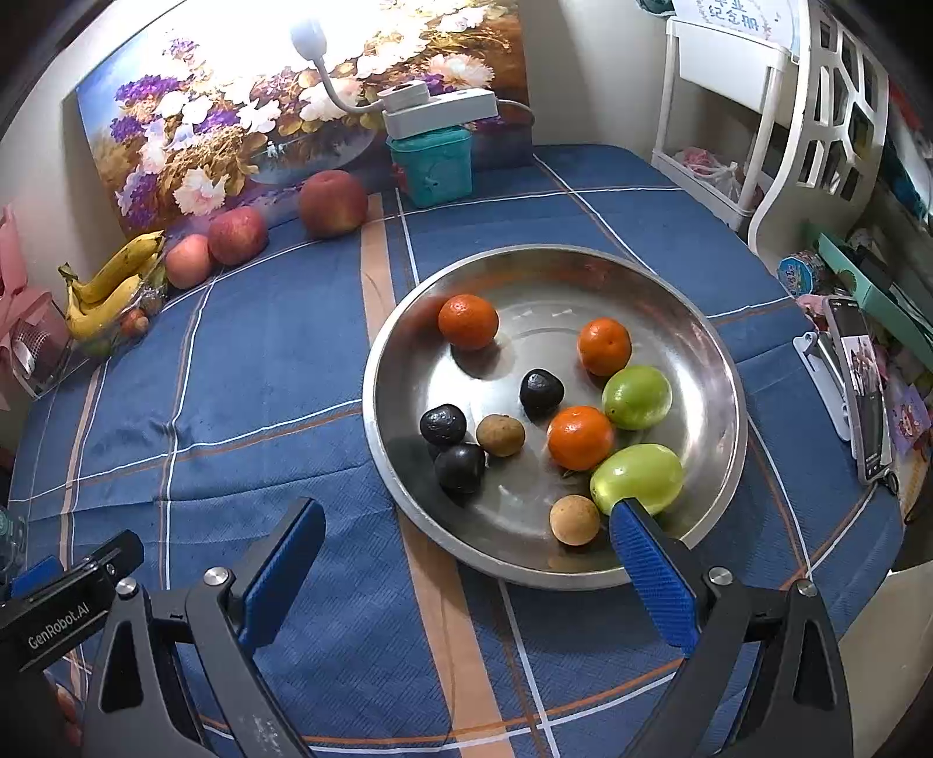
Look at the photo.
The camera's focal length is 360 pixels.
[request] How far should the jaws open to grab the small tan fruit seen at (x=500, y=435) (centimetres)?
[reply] 2.7 centimeters
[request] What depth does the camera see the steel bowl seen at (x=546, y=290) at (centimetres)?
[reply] 26.1 centimeters
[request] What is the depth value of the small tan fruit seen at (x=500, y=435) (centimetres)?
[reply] 19.4 centimeters
